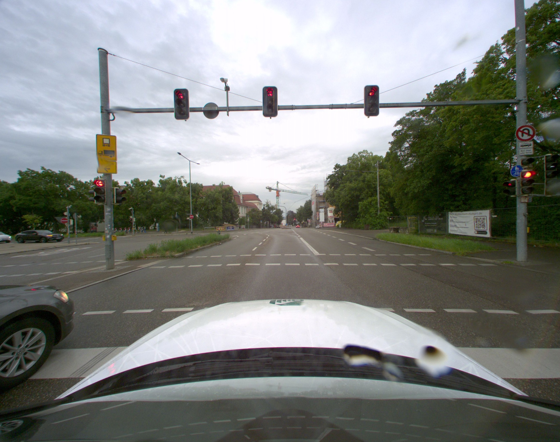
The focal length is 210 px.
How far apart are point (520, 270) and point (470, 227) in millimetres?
10152

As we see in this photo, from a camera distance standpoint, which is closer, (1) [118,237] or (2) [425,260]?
(2) [425,260]

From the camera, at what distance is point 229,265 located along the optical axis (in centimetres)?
740

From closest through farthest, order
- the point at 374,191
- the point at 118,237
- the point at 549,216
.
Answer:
the point at 549,216
the point at 118,237
the point at 374,191

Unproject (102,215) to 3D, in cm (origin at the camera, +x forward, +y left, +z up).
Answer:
(5108, 4410, 94)

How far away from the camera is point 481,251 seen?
9.58 m

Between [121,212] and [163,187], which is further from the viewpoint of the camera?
[163,187]

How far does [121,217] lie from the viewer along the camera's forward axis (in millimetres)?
46986

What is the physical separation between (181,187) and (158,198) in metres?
11.8

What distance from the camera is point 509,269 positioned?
6581 mm

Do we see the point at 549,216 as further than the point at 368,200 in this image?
No

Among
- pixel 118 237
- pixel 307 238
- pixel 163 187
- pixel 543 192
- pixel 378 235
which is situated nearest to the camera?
pixel 543 192

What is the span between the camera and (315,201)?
77044mm

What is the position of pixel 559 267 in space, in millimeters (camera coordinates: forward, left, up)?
(6425, -8449, -1459)

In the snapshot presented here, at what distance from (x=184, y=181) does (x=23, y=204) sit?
1087 inches

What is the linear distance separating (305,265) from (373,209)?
3002 centimetres

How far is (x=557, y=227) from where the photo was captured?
1004cm

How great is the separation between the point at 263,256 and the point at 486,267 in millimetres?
7962

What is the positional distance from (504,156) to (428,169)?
24.1 ft

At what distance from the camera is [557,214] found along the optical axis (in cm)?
1016

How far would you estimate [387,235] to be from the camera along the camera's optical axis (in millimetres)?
16766

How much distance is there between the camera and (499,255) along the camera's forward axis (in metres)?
8.71

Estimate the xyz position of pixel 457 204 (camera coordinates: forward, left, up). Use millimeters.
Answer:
(15613, -12950, 1134)
